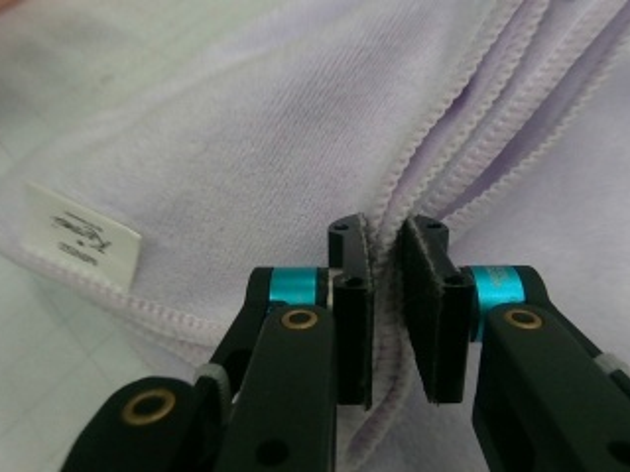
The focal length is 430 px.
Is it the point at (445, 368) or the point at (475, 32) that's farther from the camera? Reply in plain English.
As for the point at (445, 368) and the point at (475, 32), the farther away is the point at (475, 32).

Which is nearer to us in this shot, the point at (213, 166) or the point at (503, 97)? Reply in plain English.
Comparing the point at (213, 166) and the point at (503, 97), the smaller distance from the camera belongs to the point at (503, 97).

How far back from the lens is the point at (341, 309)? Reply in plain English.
The point at (341, 309) appears at a camera distance of 77 millimeters.

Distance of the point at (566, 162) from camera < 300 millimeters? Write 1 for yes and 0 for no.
1

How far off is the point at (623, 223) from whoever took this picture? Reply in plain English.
The point at (623, 223) appears at a camera distance of 130 millimeters.

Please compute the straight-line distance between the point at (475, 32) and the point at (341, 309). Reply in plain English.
Between the point at (475, 32) and the point at (341, 309), the distance is 91 millimeters.

